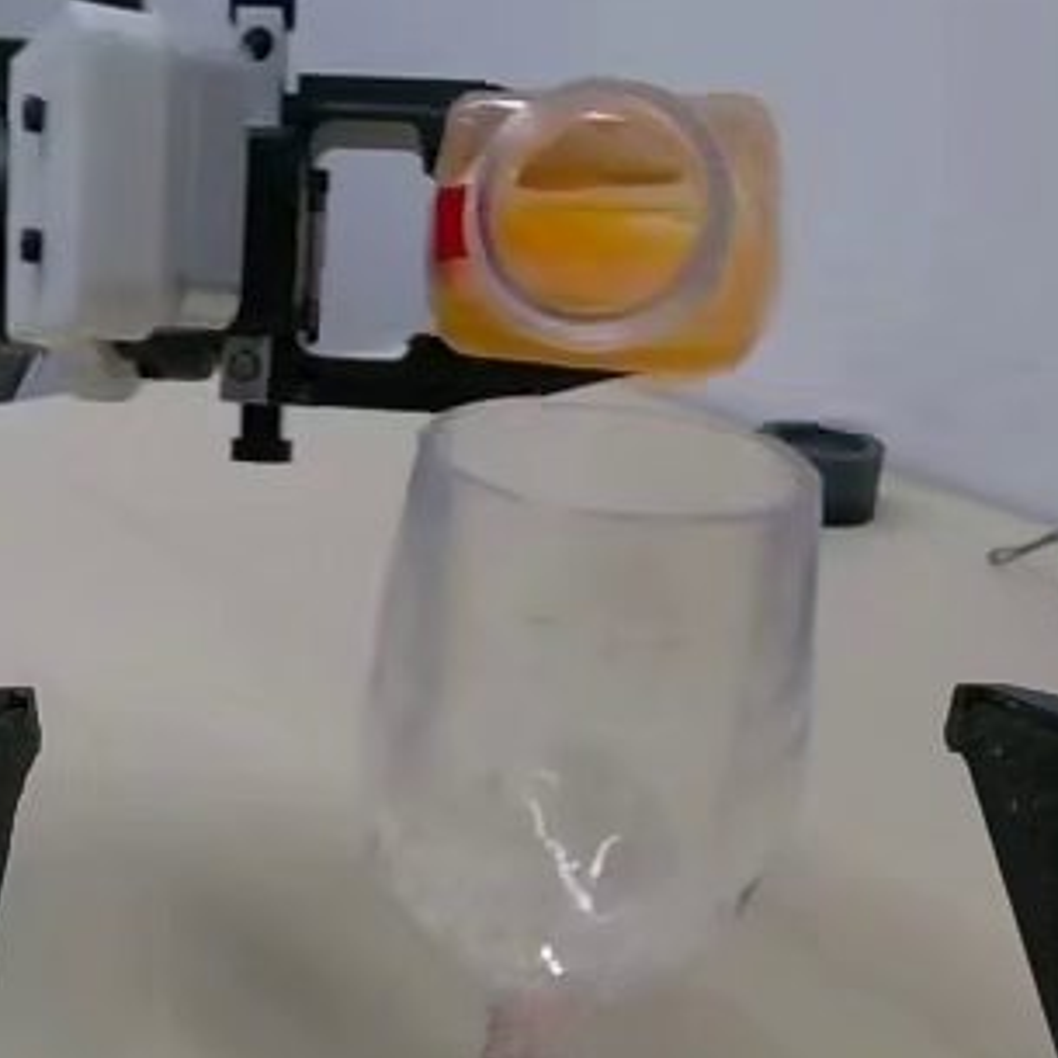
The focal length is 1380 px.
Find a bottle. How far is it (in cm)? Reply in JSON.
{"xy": [601, 237], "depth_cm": 20.5}
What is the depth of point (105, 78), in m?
0.197
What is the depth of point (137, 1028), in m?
0.330
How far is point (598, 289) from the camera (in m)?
0.207
